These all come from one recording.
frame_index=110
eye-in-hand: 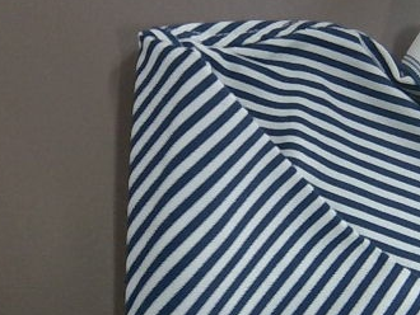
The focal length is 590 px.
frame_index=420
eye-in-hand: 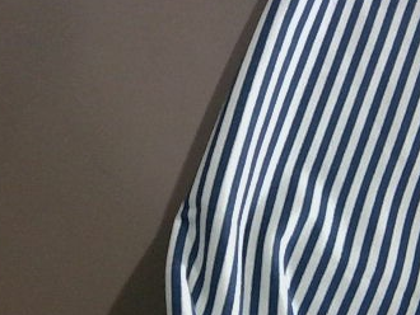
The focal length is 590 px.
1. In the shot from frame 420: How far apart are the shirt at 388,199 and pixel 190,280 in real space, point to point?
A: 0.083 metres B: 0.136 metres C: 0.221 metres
A
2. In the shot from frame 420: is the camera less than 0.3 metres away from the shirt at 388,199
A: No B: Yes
B
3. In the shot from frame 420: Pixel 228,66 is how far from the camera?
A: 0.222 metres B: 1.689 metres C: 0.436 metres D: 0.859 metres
A
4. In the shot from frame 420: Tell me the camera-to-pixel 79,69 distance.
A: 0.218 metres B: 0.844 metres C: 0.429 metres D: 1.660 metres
A
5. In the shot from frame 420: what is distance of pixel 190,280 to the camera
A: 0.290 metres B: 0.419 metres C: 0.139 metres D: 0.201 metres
D
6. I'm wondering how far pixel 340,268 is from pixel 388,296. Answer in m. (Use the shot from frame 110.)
0.019 metres
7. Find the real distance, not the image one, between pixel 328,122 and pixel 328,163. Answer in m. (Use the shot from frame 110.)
0.018 metres
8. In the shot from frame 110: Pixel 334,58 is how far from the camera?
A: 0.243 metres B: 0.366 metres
A
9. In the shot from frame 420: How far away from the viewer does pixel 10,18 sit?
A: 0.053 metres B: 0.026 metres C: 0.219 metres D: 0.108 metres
C
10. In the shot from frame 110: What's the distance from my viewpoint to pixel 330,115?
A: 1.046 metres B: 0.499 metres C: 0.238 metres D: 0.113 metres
C
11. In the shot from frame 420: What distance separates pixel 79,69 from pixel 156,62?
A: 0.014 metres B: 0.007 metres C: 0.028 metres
C
